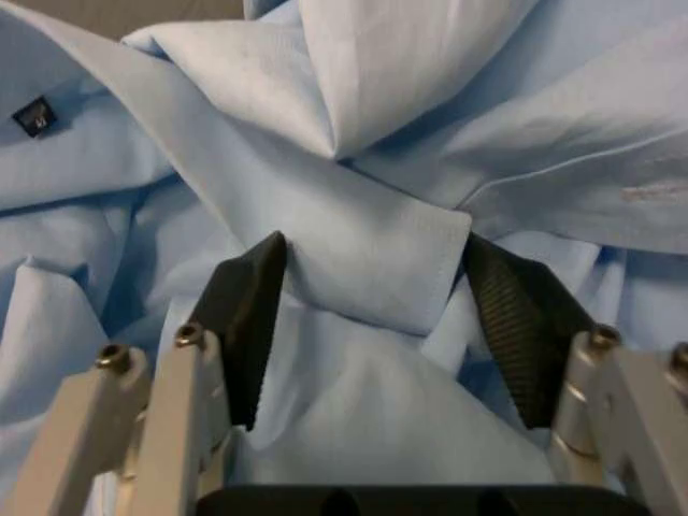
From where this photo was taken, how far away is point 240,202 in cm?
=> 14.9 cm.
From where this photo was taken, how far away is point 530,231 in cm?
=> 13.8 cm.
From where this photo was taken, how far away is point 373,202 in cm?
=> 13.5 cm.
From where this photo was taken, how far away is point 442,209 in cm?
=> 13.2 cm.
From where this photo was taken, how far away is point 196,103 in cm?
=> 14.0 cm.
